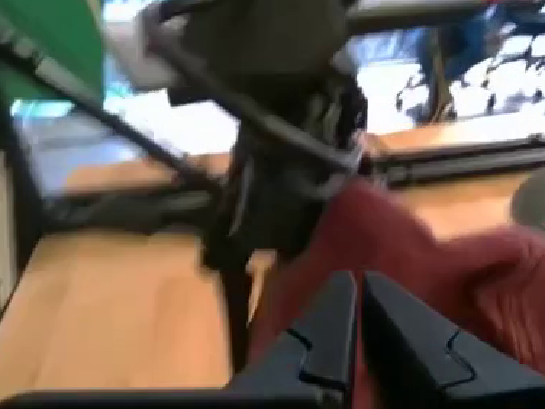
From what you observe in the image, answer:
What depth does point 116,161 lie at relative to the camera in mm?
719

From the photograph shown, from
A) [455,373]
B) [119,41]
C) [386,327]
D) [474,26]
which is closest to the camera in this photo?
[455,373]

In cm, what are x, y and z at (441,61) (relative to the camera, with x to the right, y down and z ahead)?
(100.8, -84.9, 270.8)

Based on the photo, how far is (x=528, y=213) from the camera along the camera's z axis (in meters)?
0.511

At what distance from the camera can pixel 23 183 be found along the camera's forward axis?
1.768 ft

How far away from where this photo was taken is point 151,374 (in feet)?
1.289

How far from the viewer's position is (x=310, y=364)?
6.3 cm

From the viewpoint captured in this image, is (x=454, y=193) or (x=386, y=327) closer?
(x=386, y=327)

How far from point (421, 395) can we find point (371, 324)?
0.027m

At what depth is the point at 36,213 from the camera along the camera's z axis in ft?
1.839

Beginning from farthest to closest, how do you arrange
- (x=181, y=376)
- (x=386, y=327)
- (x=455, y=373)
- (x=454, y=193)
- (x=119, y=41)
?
(x=119, y=41), (x=454, y=193), (x=181, y=376), (x=386, y=327), (x=455, y=373)

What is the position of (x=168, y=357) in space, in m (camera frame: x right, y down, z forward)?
(-0.086, 0.130, 0.406)

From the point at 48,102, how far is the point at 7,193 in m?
0.107

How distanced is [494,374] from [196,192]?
56.7cm

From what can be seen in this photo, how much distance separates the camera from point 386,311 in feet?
0.266

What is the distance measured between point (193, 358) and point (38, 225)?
11.04 inches

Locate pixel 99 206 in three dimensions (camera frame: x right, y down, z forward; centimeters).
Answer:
(-21.0, 0.3, 60.2)

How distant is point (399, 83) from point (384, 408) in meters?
3.166

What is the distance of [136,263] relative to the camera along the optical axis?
0.521 meters

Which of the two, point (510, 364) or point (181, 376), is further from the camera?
point (181, 376)

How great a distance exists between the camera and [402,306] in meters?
0.082

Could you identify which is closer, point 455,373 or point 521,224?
point 455,373
